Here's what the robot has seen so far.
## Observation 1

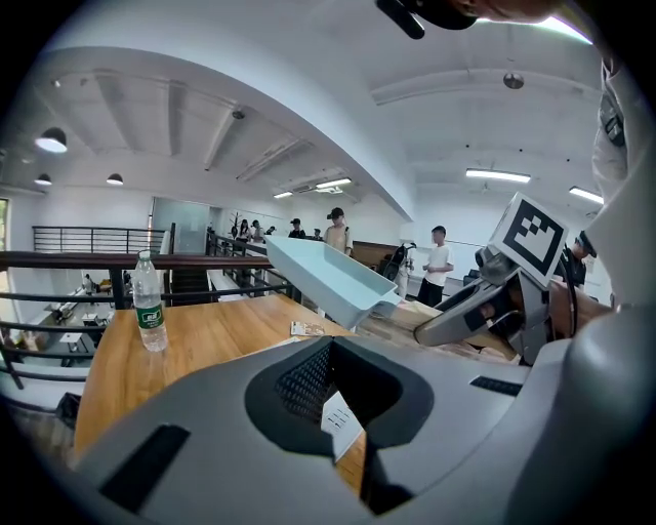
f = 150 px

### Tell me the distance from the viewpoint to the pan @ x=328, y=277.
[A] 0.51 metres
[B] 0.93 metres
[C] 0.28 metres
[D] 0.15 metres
[C] 0.28 metres

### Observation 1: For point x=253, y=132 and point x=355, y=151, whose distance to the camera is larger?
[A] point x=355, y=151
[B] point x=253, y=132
[B] point x=253, y=132

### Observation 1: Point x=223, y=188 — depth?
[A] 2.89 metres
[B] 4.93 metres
[B] 4.93 metres

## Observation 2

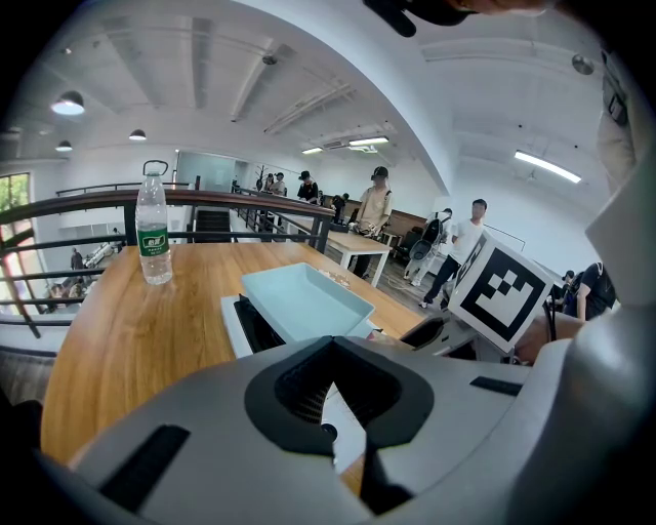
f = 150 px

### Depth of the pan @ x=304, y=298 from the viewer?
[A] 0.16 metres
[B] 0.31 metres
[B] 0.31 metres

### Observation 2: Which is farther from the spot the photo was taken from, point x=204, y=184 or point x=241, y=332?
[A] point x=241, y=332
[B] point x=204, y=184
[B] point x=204, y=184

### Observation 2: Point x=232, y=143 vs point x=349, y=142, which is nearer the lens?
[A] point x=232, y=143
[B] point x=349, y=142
[B] point x=349, y=142

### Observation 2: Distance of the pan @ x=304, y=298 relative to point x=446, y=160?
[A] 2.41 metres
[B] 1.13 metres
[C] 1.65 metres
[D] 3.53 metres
[D] 3.53 metres

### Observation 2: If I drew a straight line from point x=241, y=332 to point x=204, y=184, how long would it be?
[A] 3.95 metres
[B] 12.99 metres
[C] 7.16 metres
[C] 7.16 metres

